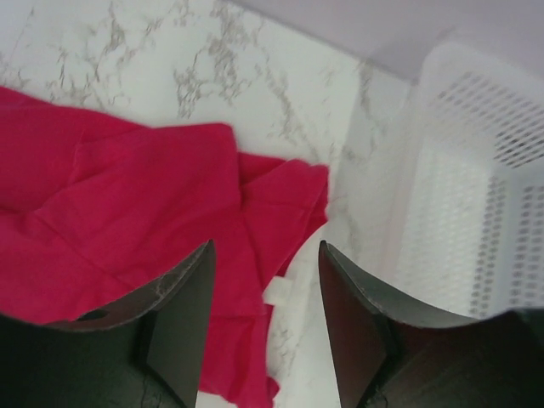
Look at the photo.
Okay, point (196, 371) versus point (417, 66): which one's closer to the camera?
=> point (196, 371)
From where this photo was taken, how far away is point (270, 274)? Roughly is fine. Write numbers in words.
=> thirty centimetres
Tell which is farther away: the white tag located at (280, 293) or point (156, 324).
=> the white tag located at (280, 293)
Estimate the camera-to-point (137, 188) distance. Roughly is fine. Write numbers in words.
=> twenty-nine centimetres
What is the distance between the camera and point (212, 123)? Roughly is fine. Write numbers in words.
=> thirty-two centimetres
